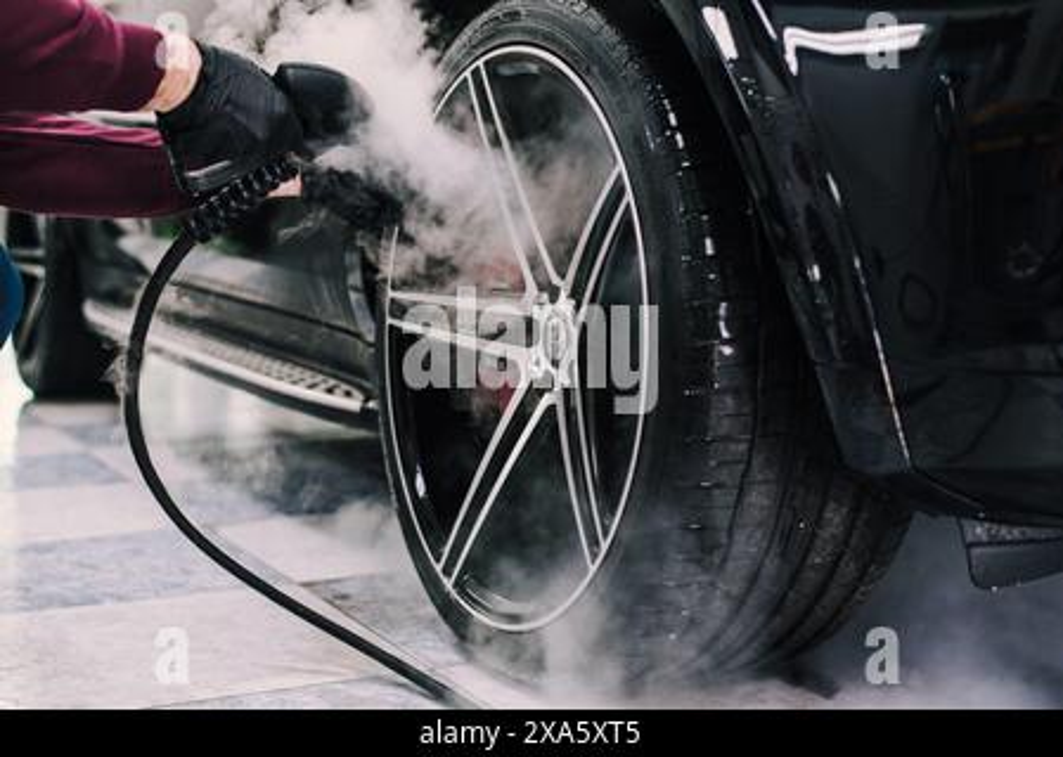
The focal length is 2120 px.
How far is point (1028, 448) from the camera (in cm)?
174.6
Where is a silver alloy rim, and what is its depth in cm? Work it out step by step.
Pixel: (524, 358)
Opposite edges: (510, 628), (548, 55)
Apparent size = √((548 - 510)² + (628 - 55)²) = 574 px
Real size ≈ 55.3 cm
Depth = focal length · real size / apparent size = 2120 · 55.3 / 574 = 204.2 cm
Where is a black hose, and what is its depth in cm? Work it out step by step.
Pixel: (195, 533)
Opposite edges: (133, 320), (465, 708)
Apparent size = √((465 - 133)² + (708 - 320)²) = 511 px
Real size ≈ 52.3 cm
Depth = focal length · real size / apparent size = 2120 · 52.3 / 511 = 217.0 cm
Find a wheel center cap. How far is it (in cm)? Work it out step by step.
Pixel: (555, 341)
Opposite edges: (555, 386), (562, 296)
Apparent size = √((562 - 555)² + (386 - 296)²) = 90 px
Real size ≈ 8.7 cm
Depth = focal length · real size / apparent size = 2120 · 8.7 / 90 = 204.9 cm
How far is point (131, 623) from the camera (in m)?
2.35
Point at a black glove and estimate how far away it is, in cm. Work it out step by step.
Pixel: (228, 124)
Opposite edges: (178, 183), (268, 76)
Apparent size = √((268 - 178)² + (183 - 76)²) = 140 px
Real size ≈ 13.1 cm
Depth = focal length · real size / apparent size = 2120 · 13.1 / 140 = 198.4 cm
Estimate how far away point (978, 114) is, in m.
1.71
